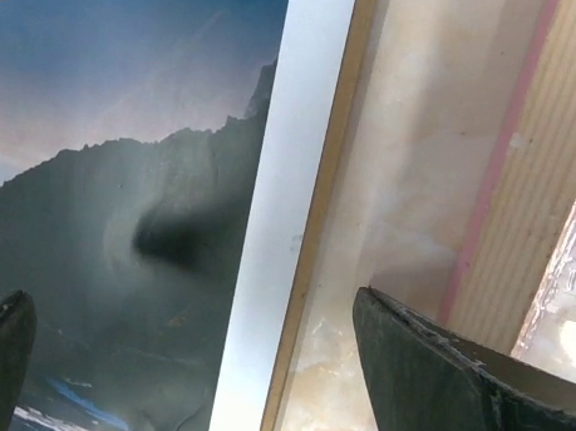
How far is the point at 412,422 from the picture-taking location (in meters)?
0.11

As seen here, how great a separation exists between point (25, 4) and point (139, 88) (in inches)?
1.73

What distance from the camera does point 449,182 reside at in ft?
0.45

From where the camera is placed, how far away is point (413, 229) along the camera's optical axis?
0.14 m

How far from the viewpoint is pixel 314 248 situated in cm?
15.0

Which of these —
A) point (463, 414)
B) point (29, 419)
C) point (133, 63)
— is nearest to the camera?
point (463, 414)

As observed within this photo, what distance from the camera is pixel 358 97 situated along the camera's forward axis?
0.449ft

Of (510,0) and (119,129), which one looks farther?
(119,129)

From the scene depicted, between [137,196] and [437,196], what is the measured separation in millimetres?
83

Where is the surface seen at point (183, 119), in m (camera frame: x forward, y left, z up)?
(0.147, 0.029, 0.026)

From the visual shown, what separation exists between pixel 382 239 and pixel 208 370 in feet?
0.22

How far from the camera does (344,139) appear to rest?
0.14 meters

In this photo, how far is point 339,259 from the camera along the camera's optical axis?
0.15m

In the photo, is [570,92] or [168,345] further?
[168,345]

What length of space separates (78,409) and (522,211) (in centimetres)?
15.6

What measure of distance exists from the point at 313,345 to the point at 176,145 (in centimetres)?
6.9

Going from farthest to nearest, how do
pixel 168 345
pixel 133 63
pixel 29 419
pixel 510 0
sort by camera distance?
pixel 29 419, pixel 168 345, pixel 133 63, pixel 510 0

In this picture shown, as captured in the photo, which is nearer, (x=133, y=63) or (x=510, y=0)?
(x=510, y=0)

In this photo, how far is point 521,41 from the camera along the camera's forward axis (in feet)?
0.41

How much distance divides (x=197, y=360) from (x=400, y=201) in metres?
0.08

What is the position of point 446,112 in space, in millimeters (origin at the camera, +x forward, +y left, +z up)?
(133, -36, 24)

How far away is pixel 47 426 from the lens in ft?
0.63

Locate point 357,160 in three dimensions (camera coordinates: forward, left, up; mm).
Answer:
(141, -17, 14)
